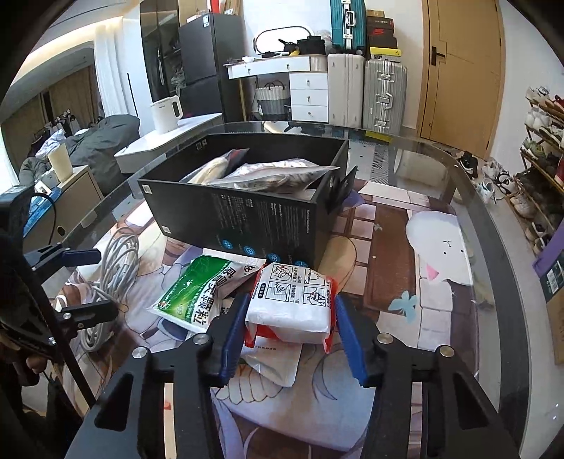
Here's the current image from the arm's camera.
1. What's the spatial distance between the spot at pixel (422, 325) and the black box at (247, 215)? [inches] A rough figure will do.
6
2. What's the spatial distance between the spot at pixel (368, 356) and the red-and-white pouch at (291, 304)? [inches] A rough figure will do.
2
3. What's the spatial distance between the spot at pixel (419, 179) and the spot at pixel (231, 215)? [inches] A rough figure will do.
12
4. What's the spatial distance between the spot at pixel (126, 201) and the spot at pixel (162, 81)? [inches] A rough figure will do.
112
